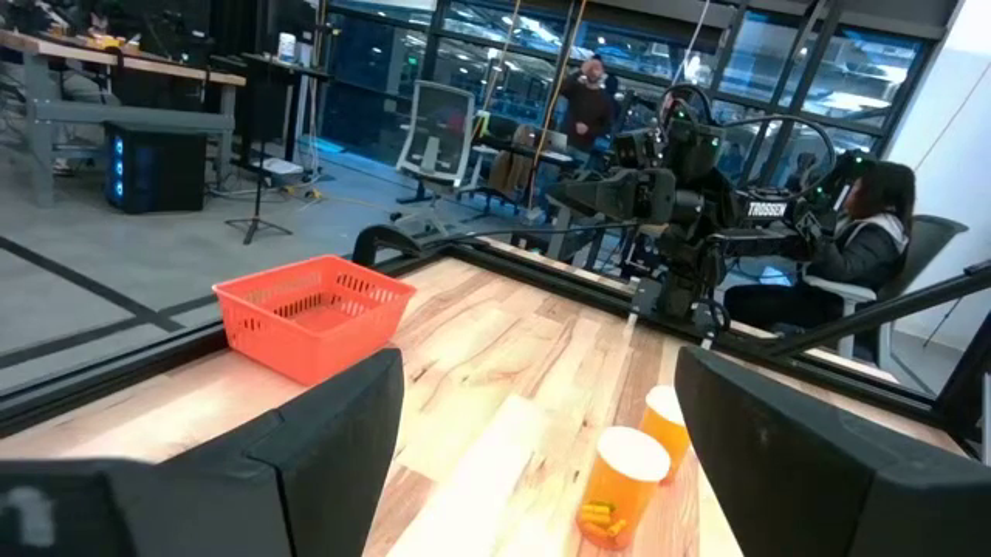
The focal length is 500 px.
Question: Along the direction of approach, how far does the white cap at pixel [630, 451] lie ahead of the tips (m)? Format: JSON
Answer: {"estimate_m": 0.163}

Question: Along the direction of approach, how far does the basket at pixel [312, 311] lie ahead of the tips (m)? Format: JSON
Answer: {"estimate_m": 0.365}

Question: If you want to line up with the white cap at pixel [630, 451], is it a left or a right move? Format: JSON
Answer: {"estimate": "right"}

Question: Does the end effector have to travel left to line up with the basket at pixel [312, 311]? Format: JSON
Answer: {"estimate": true}

